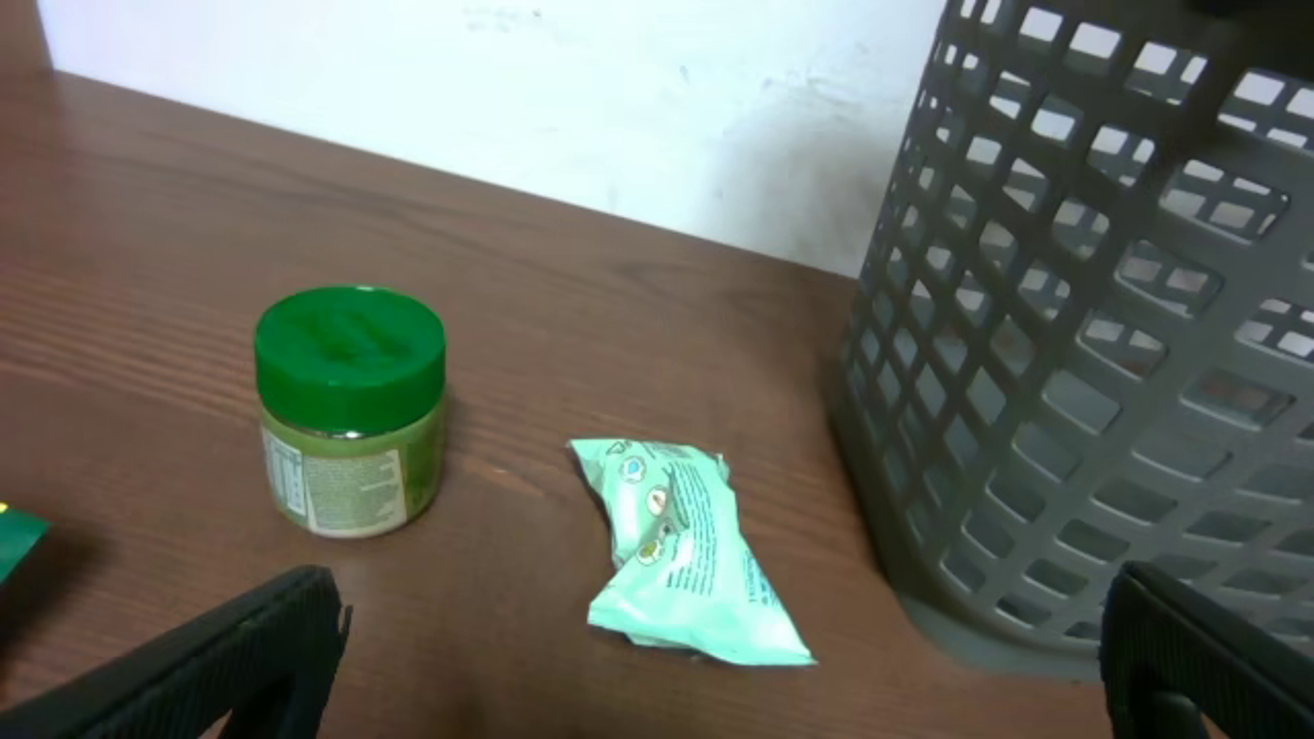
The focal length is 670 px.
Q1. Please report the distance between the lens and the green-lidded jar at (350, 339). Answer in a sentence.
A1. The green-lidded jar at (350, 339) has a depth from the camera of 24.3 cm.

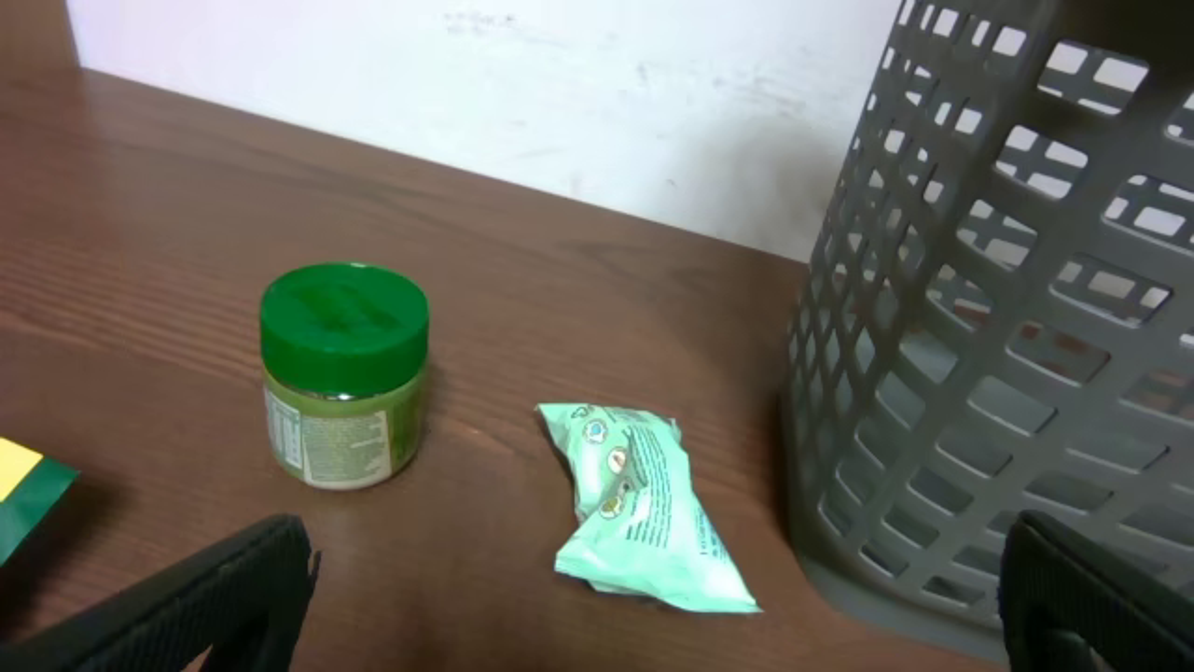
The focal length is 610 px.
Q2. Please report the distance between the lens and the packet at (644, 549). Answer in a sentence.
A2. The packet at (644, 549) has a depth from the camera of 24.0 cm.

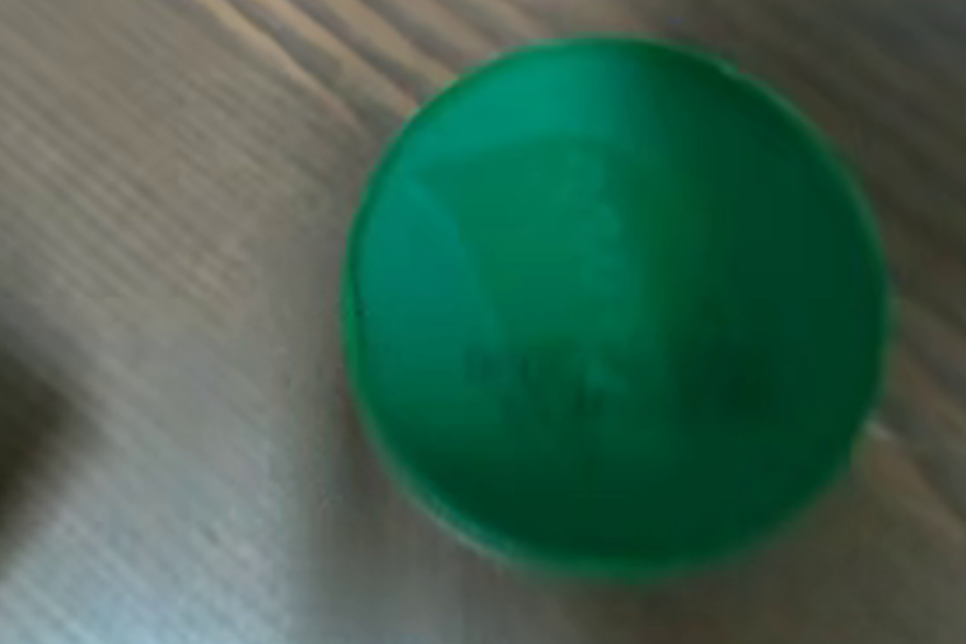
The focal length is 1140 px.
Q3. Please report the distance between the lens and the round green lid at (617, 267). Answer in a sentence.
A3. The round green lid at (617, 267) has a depth from the camera of 13.6 cm.

